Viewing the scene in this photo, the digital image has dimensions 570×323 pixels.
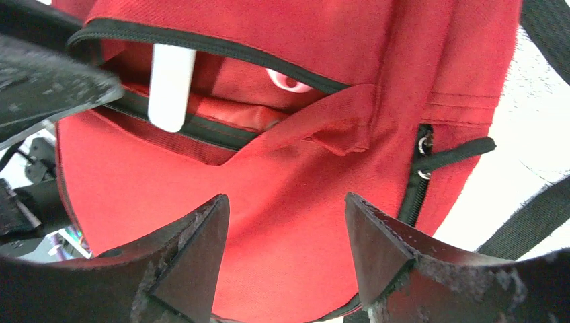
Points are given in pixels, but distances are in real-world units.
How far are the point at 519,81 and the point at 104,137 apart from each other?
1.039ft

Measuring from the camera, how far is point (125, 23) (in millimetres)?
139

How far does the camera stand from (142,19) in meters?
0.140

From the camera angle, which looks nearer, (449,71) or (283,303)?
(449,71)

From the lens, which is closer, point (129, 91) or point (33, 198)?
point (129, 91)

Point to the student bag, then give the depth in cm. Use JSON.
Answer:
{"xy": [282, 175], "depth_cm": 20.1}

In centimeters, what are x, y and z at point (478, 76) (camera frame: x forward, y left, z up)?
(16.6, -11.0, 5.1)

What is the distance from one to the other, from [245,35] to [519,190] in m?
0.235

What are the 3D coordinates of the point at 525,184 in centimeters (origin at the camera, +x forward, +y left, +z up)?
(22.4, -18.6, -1.5)

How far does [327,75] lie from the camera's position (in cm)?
16.1

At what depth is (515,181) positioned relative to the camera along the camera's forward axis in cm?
22.6

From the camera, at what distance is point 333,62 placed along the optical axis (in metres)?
0.160

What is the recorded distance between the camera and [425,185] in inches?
7.04

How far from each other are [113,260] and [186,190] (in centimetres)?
16.4

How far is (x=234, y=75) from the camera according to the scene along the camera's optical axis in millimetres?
207

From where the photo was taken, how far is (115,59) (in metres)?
0.206

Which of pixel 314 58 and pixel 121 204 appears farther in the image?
pixel 121 204

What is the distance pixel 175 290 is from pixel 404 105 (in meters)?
0.150
